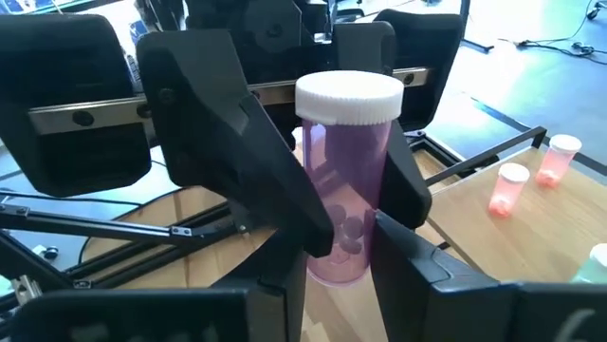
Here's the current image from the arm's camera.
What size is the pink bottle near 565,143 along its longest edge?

0.065 meters

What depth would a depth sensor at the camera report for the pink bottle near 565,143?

0.333 meters

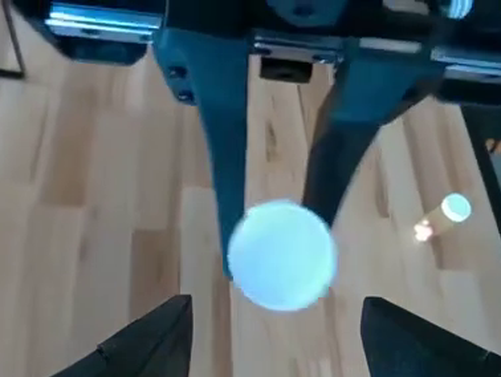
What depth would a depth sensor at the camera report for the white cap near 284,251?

0.102 meters

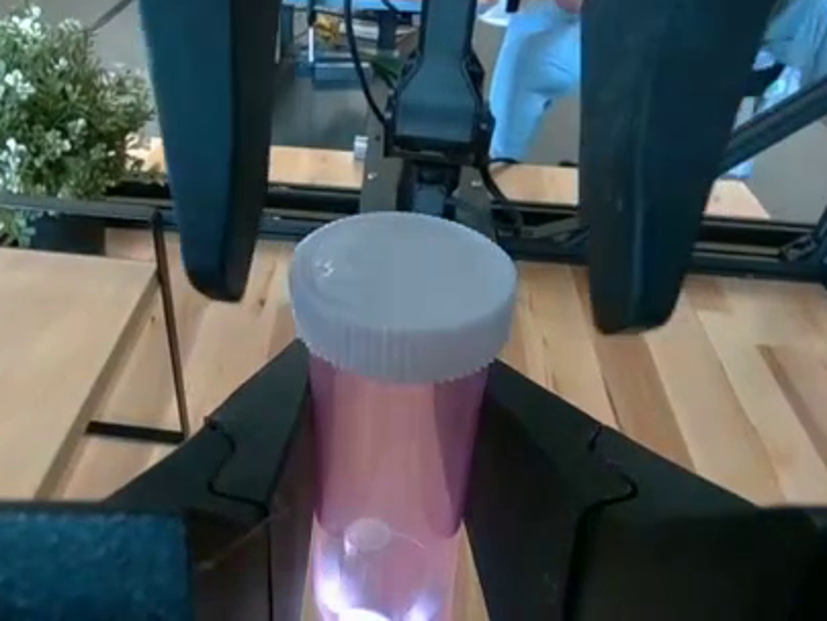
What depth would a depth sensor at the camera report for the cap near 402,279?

0.081 meters

